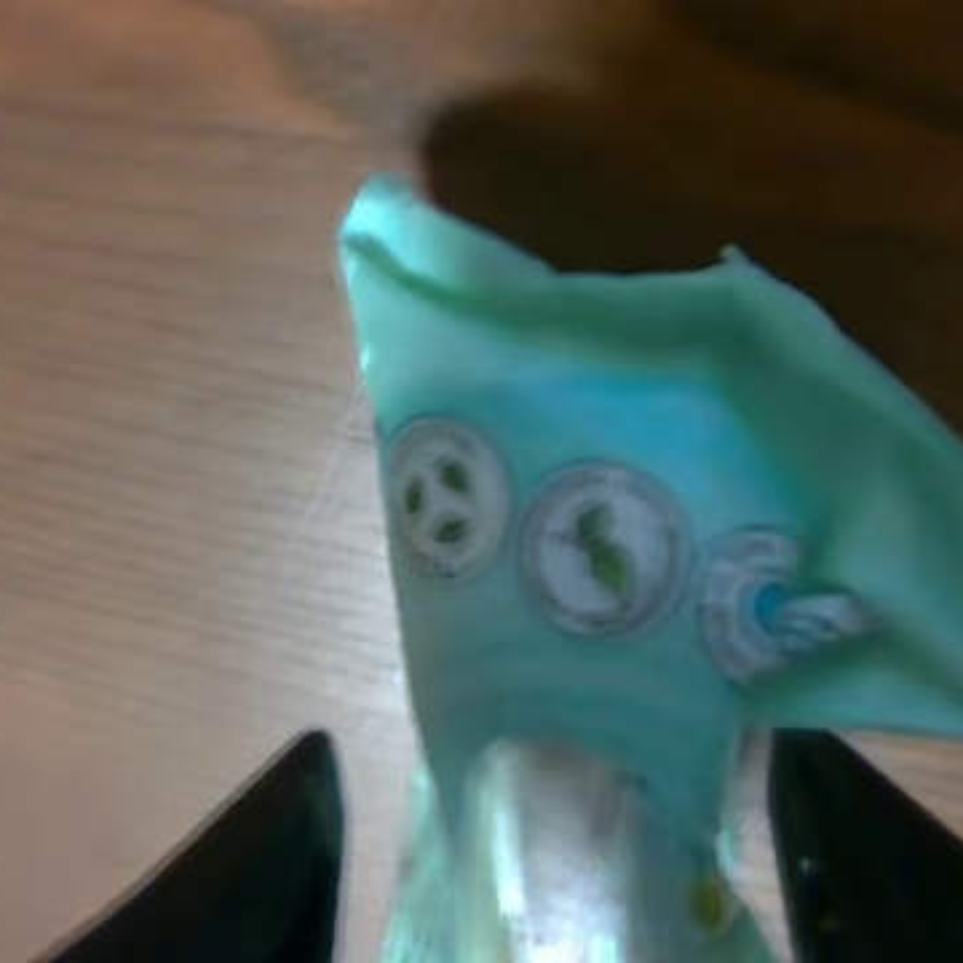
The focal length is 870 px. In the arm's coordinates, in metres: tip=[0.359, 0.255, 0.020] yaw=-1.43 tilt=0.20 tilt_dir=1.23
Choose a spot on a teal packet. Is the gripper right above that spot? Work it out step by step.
Teal packet: at (715, 552)
Going straight down, the gripper lands at: (530, 796)
Gap right in the picture ~ 0.018 m
Gap up in the picture ~ 0.032 m
Picture right, in the arm's axes = (cos(yaw), sin(yaw)) = (cos(-1.43), sin(-1.43)) = (0.140, -0.990)
Picture up, in the arm's axes = (-sin(yaw), cos(yaw)) = (0.990, 0.140)
Move = gap right * picture right + gap up * picture up = 0.018 * (0.140, -0.990) + 0.032 * (0.990, 0.140) = (0.034, -0.013) m
Target = tip + move = (0.359, 0.255) + (0.034, -0.013) = (0.393, 0.242) m
Length of the move = sqrt(0.034**2 + (-0.013)**2) = 0.036 m
Lined up (within 0.02 m)? 0.036 >= 0.02, so no
